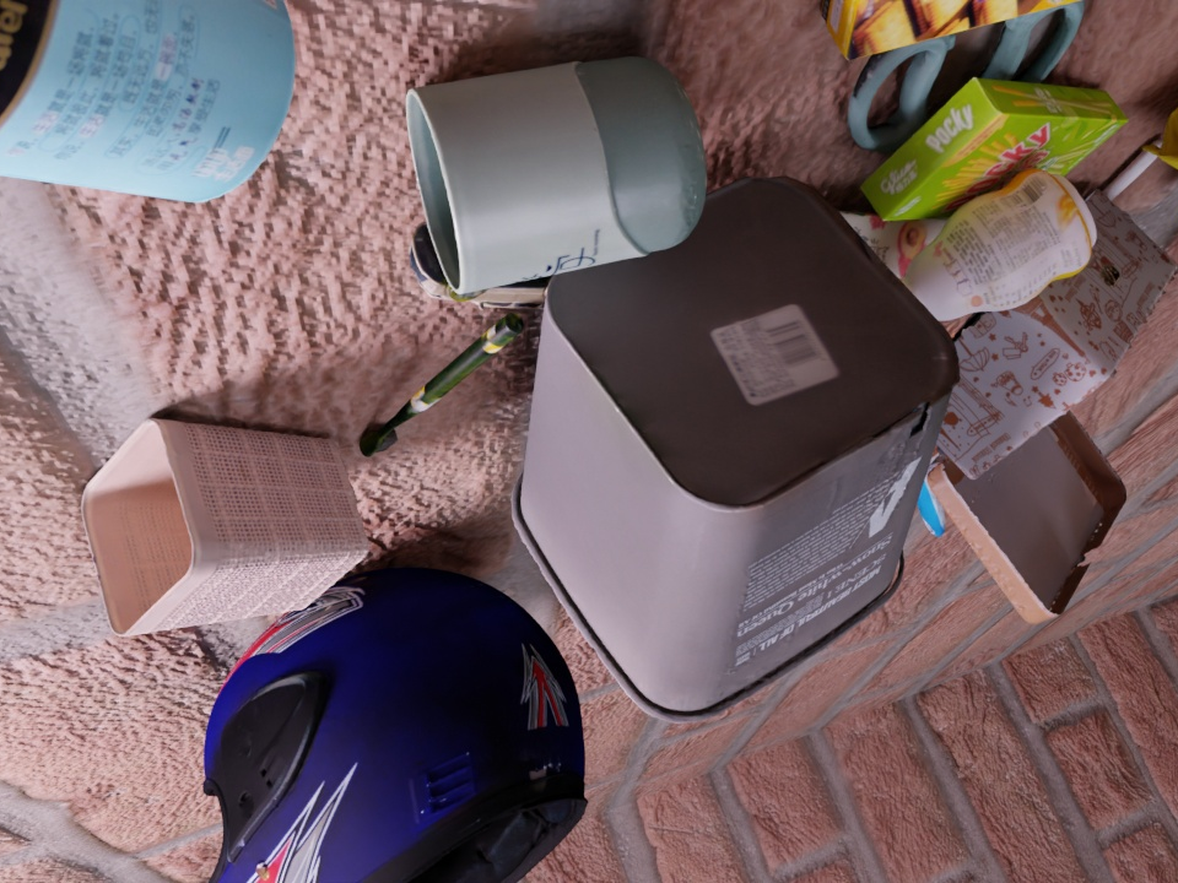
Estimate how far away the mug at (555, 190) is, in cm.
47.8
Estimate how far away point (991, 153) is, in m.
0.601
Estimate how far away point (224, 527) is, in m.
0.570
